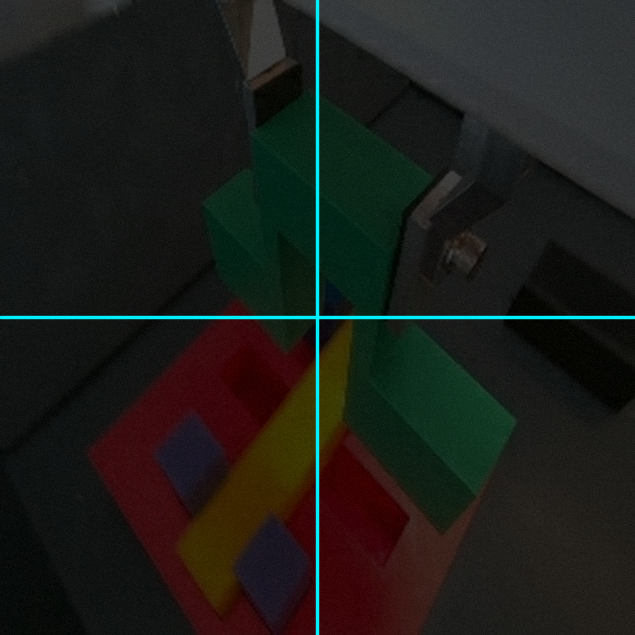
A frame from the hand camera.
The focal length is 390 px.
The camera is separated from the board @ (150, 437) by 11.4 in.
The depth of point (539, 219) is 19.3 in.
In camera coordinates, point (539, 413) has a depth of 14.4 in.
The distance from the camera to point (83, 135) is 14.2 in.
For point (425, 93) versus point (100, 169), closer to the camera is point (100, 169).
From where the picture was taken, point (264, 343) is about 13.0 in away.
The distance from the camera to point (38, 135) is 13.4 in.
